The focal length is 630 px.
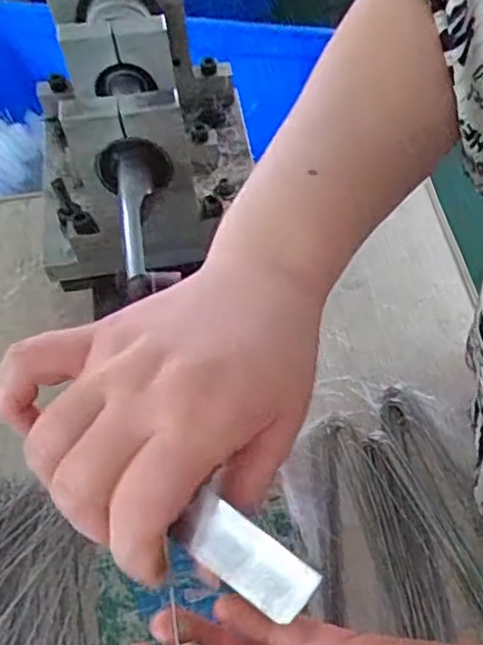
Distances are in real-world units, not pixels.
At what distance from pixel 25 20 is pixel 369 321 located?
80.7 centimetres

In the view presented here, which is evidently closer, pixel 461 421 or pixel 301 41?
pixel 461 421

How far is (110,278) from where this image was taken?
43.8 centimetres

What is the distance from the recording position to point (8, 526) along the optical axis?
0.369 metres

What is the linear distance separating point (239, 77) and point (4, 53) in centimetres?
36.7

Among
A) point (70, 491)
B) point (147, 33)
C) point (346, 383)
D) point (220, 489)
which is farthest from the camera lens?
point (346, 383)

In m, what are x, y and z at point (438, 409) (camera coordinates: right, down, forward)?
(0.139, 0.061, 0.428)

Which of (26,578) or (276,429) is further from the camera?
(26,578)

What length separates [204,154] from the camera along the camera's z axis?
0.457m

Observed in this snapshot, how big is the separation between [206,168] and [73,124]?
5.18 inches

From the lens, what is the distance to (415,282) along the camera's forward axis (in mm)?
497

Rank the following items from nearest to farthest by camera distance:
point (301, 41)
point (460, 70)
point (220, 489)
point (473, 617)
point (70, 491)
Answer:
point (70, 491) < point (220, 489) < point (460, 70) < point (473, 617) < point (301, 41)

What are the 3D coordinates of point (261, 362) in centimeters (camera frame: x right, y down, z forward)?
(0.7, 1.5, 22.7)

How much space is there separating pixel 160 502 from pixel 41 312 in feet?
1.121

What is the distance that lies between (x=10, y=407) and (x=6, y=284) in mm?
317

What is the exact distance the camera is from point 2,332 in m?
0.499

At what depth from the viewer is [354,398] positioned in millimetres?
436

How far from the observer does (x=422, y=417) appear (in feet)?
1.390

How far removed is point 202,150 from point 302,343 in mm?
252

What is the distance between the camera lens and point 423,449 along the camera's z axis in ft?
1.342

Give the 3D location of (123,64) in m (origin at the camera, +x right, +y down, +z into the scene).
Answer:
(-0.068, -0.150, 0.401)

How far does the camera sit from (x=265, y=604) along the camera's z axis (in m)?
0.214

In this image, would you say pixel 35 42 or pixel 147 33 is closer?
pixel 147 33
